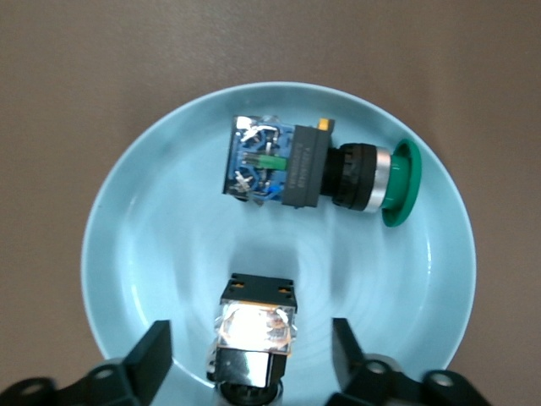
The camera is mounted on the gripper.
How much lateral travel brings the tool tip in line with the green-capped blue switch at (x=313, y=168), in meters? Tell me briefly. -> 0.026 m to the right, approximately.
Say the move that gets the fingers lined up with the orange switch at (x=255, y=297). Report lengths in meters. Tell me briefly. -> Shift it 0.003 m to the right and 0.023 m up.
I'd like the distance from the camera to the green-capped blue switch at (x=313, y=168). Report lengths in meters. Tell me briefly. -> Depth: 0.132 m.
